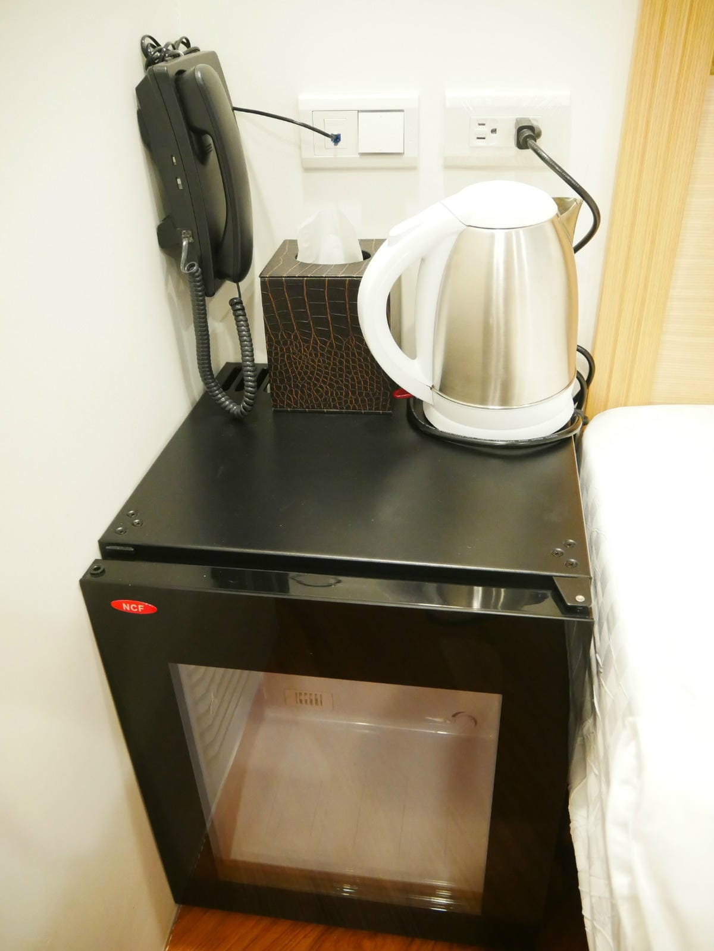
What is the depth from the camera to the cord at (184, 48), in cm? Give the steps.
Edge pixels: (139, 40), (341, 137)
Real size parallel to the image plane ≈ 21.2 cm
Size in the image = √((341 − 139)² + (137 − 40)²) = 224 px
Focal length ≈ 770 px
Distance = focal length × real size ÷ size in the image = 770 × 21.2 ÷ 224 = 72.9 cm
